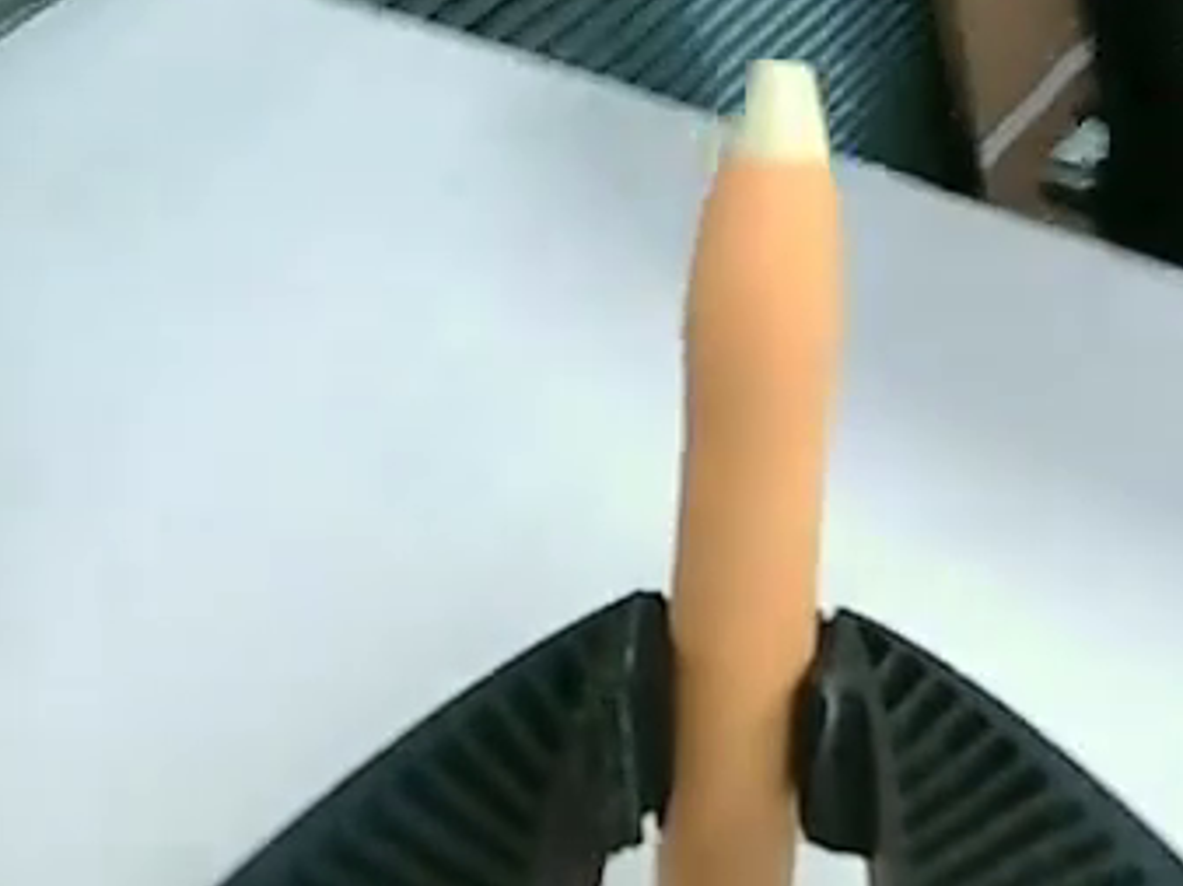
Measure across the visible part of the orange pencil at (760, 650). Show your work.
True size: about 1.1 cm
Edges: (676, 647), (809, 653)
Apparent size = sqrt((809 - 676)^2 + (653 - 647)^2) = 133 px
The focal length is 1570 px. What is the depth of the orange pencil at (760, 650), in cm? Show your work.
Depth = focal length * true size / apparent size = 1570 * 1.1 / 133 = 13.0 cm
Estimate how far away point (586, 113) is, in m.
0.579
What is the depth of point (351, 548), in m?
0.447
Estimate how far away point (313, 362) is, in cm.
50.0
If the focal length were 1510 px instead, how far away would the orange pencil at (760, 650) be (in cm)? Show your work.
Depth = focal length * true size / apparent size = 1510 * 1.1 / 133 = 12.5 cm
